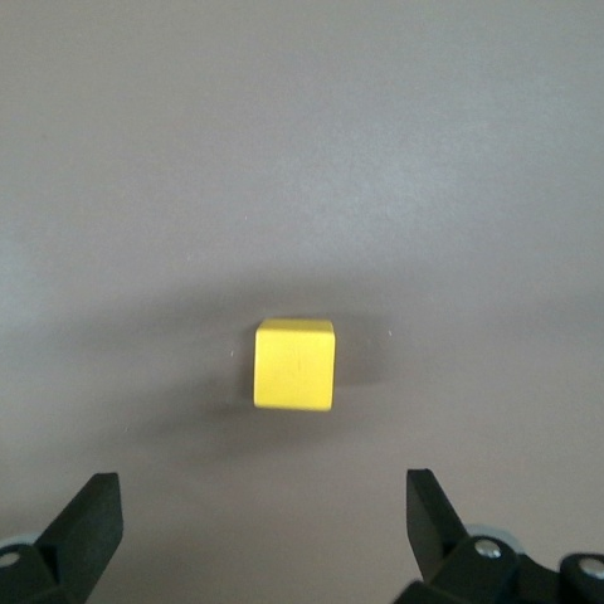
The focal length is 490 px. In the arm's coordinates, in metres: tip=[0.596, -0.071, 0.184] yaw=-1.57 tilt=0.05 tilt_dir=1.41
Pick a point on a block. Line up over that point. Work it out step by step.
Block: at (296, 366)
Spot straight below the gripper: (289, 371)
Offset right in the picture: about 0.005 m
Offset up in the picture: about 0.004 m
Picture right, in the arm's axes = (cos(yaw), sin(yaw)) = (cos(-1.57), sin(-1.57)) = (0.001, -1.000)
Picture up, in the arm's axes = (-sin(yaw), cos(yaw)) = (1.000, 0.001)
Move = offset right * picture right + offset up * picture up = 0.005 * (0.001, -1.000) + 0.004 * (1.000, 0.001) = (0.004, -0.005) m
Target = tip + move = (0.596, -0.071) + (0.004, -0.005) = (0.600, -0.076) m
Distance to move = sqrt(0.004^2 + (-0.005)^2) = 0.006 m
Lined up to begin with (within 0.02 m)? 0.006 < 0.02, so yes
